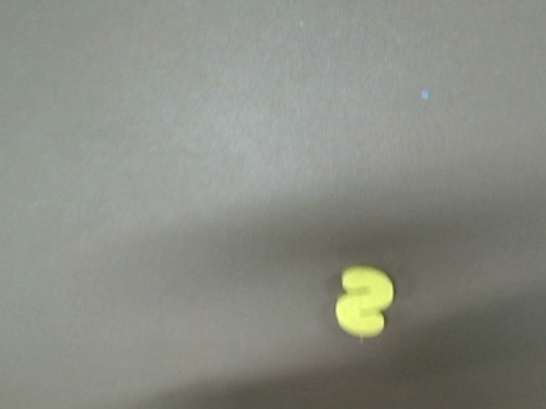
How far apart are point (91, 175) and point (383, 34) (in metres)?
0.123

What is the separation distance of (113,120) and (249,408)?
0.413 feet

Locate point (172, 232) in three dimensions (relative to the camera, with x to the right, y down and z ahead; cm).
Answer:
(-3.9, 1.1, 21.7)

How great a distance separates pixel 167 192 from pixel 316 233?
6.0 cm

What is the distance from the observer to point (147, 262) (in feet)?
0.718

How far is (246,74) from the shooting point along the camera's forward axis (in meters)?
0.213

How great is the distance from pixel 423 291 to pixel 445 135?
2.37 inches

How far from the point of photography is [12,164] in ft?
0.728

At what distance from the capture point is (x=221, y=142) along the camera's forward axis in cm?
21.5

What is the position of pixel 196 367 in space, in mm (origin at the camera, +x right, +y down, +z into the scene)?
(-31, 66, 219)

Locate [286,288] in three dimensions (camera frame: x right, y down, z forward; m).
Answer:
(0.005, 0.033, 0.214)

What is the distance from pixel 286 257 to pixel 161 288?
0.051 metres

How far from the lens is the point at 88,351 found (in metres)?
0.222

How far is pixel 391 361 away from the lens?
0.212 m

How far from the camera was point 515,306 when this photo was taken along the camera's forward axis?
20.7cm

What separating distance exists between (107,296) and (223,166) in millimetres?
70

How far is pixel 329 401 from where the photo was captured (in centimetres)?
21.5

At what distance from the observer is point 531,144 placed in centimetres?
20.5
